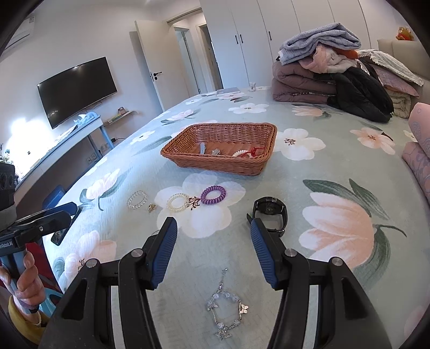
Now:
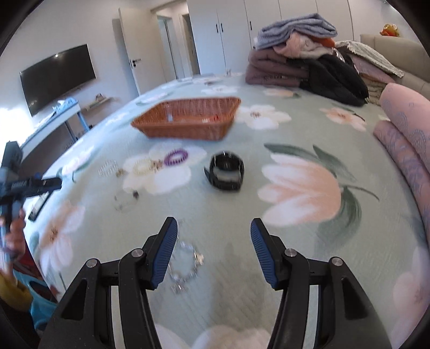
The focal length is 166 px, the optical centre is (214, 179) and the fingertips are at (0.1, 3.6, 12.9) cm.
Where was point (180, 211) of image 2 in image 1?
[222, 259]
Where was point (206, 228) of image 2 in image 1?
[250, 278]
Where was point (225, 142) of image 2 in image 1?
[263, 177]
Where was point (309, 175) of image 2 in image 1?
[347, 217]
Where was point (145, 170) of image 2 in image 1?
[180, 207]
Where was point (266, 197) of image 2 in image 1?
[307, 243]
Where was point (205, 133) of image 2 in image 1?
[242, 168]
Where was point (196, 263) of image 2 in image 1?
[241, 313]
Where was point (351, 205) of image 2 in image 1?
[382, 246]
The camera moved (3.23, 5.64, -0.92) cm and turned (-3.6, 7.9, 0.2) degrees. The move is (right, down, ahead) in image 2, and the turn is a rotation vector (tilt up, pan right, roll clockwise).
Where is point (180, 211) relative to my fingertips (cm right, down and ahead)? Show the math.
Same point in image 1: (222, 259)
Lens distortion: too large to triangulate
Depth by eye ~ 23.8 cm
Right of the camera ~ -5.1 cm
Down from the camera ~ 4.8 cm
Offset = (right, down, depth) - fingertips = (-5.1, 4.8, 23.8) - (0.1, 3.6, 12.9) = (-5.2, 1.2, 10.9) cm
Between the fingers? no
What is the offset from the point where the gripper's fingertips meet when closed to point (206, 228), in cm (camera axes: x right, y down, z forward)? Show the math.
Same point in image 1: (250, 278)
Lens distortion: too large to triangulate
Depth by eye ~ 21.3 cm
Right of the camera ~ -1.1 cm
Down from the camera ~ 6.5 cm
Offset = (right, down, depth) - fingertips = (-1.1, 6.5, 21.3) - (0.1, 3.6, 12.9) = (-1.2, 2.9, 8.4) cm
Between the fingers? no
